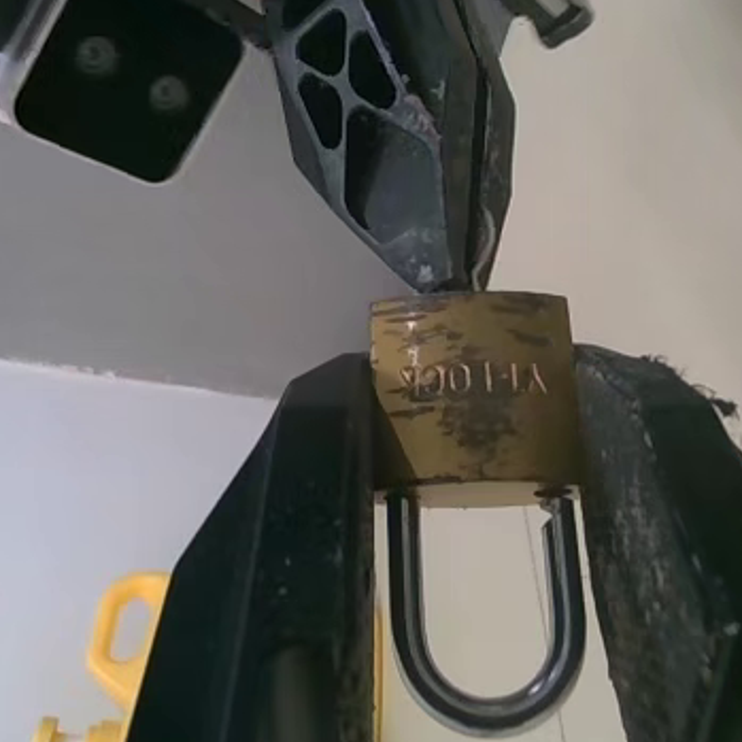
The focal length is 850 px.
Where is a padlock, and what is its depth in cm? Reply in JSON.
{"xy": [473, 368], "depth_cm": 9.2}
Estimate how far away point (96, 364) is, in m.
0.89
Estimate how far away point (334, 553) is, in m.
0.07
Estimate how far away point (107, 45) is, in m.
0.17
